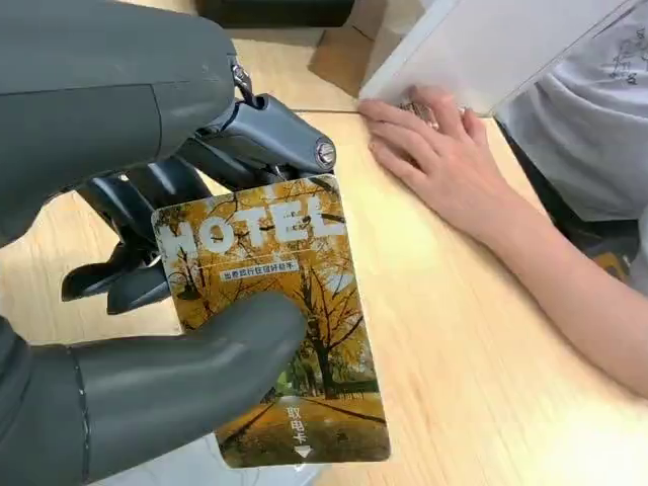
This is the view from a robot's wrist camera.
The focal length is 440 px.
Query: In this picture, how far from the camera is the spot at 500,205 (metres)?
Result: The camera is 0.34 m from the spot at 500,205.
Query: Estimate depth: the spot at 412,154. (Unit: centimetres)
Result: Depth: 34 cm.
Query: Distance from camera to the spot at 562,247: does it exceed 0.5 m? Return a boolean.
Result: false
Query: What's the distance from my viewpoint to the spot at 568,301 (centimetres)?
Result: Maybe 34 cm.
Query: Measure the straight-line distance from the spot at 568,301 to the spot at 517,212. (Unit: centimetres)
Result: Straight line: 7 cm.
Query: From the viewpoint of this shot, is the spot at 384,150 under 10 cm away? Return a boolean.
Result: false
